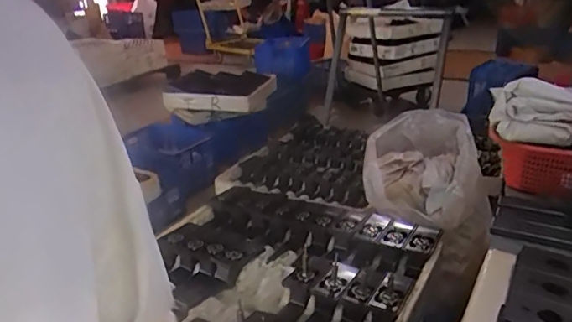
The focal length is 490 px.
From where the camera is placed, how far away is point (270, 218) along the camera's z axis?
1021 millimetres

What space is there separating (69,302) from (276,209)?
766mm

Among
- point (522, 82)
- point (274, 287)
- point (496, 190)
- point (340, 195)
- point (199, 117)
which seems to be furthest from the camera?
point (199, 117)

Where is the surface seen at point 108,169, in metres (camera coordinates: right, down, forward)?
(-0.111, 0.006, 0.309)

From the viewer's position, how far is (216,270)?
33.43 inches

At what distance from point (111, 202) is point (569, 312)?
0.44m

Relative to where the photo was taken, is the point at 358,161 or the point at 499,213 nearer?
the point at 499,213

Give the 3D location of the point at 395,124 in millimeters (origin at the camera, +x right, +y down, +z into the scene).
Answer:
(289, -96, 1303)

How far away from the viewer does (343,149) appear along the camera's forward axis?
178.6 cm

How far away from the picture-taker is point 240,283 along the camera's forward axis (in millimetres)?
872

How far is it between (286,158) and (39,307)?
147.5cm

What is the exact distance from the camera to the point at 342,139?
182.3 cm

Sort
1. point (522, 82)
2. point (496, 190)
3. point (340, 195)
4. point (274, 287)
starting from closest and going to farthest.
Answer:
point (522, 82), point (274, 287), point (340, 195), point (496, 190)

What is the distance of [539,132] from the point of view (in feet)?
2.32

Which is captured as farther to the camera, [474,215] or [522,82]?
[474,215]

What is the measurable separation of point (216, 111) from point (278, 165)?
1217 mm

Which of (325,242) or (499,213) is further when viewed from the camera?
(325,242)

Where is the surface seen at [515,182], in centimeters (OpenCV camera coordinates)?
(35.6, 3.3, 76.8)

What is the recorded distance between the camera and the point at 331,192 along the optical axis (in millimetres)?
1444

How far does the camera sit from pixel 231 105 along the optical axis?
2703mm

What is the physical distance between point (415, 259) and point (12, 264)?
753mm

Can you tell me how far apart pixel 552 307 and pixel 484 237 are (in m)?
0.70

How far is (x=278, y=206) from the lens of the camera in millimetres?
1022
